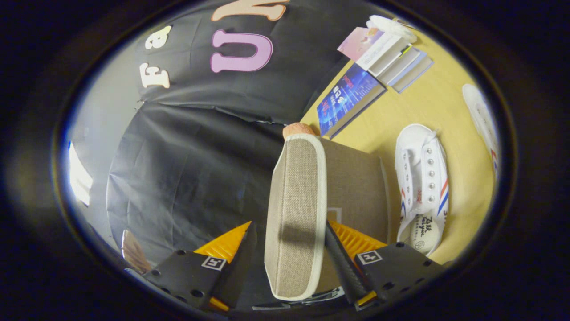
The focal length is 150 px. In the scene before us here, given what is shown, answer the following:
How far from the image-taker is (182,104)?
0.75 metres

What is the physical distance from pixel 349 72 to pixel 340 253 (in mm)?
519

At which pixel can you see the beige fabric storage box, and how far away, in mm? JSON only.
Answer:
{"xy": [356, 187], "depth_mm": 186}

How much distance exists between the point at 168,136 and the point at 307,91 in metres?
0.93

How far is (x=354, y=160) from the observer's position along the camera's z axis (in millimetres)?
208

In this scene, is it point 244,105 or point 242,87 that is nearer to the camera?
point 242,87

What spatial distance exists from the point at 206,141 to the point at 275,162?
45.3 centimetres

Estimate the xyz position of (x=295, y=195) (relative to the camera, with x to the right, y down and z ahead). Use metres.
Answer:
(0.007, 0.032, 0.137)

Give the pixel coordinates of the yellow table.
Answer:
(418,111)

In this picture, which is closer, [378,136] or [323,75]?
[378,136]

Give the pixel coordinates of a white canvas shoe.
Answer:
(421, 187)

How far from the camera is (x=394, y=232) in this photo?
0.621 ft

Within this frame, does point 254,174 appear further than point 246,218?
Yes

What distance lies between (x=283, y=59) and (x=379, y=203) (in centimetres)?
72.7

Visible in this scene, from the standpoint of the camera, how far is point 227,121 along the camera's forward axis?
32.74 inches

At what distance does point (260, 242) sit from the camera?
25.75 inches

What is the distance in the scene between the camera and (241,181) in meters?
0.75

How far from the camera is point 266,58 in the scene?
0.50 metres

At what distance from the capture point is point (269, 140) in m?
0.88

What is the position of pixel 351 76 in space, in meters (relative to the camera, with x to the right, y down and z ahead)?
(0.192, -0.316, 0.333)

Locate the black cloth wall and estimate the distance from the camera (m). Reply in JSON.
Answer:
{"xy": [192, 155], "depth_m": 0.720}
